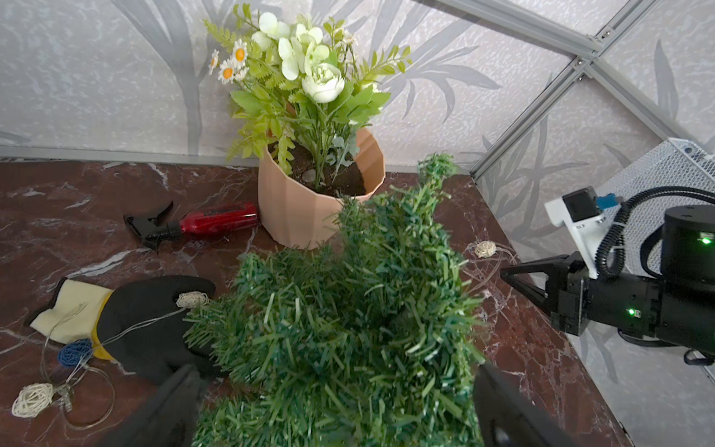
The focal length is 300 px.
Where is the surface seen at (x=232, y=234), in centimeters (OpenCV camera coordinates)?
(-22.0, 1.8, 52.1)

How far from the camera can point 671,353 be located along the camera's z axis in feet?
2.144

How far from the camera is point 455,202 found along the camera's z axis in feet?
2.754

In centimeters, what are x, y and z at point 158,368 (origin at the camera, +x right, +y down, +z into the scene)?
(-24.0, 16.3, 35.9)

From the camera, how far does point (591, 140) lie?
29.21 inches

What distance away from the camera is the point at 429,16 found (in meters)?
0.532

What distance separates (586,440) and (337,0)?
844mm

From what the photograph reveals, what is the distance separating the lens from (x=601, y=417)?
2.148 feet

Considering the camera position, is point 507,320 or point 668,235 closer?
point 668,235

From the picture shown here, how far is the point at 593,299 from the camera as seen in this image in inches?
14.01

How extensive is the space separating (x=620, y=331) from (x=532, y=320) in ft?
1.289

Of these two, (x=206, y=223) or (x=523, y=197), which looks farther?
(x=523, y=197)

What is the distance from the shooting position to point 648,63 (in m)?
0.648

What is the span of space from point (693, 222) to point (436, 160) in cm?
24.9

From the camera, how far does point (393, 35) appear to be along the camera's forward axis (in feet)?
1.758

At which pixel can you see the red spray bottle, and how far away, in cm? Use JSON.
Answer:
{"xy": [215, 221], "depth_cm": 47.6}

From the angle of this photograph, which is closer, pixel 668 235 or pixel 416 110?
pixel 668 235

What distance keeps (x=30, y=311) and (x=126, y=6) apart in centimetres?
38.4

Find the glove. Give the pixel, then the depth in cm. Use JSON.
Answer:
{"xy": [136, 303], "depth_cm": 38.6}
